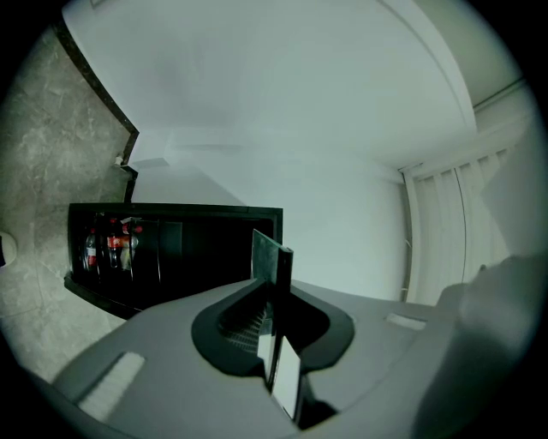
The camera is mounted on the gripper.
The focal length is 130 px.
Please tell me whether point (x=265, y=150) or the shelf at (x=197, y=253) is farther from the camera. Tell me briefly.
Depth comparison of point (x=265, y=150) and the shelf at (x=197, y=253): the farther is point (x=265, y=150).
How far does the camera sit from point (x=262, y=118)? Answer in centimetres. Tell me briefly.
Relative to the camera, point (x=262, y=118) sits at a depth of 66.3 centimetres.
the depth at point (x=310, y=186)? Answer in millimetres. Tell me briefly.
The distance between the lens and point (x=310, y=186) is 848 millimetres.
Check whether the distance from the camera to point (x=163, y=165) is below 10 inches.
No
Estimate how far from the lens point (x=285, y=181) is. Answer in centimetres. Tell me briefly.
The camera sees point (x=285, y=181) at a depth of 80.7 centimetres.
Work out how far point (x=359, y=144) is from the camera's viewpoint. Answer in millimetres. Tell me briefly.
From the viewpoint of this photo, point (x=359, y=144) is 829 millimetres away.
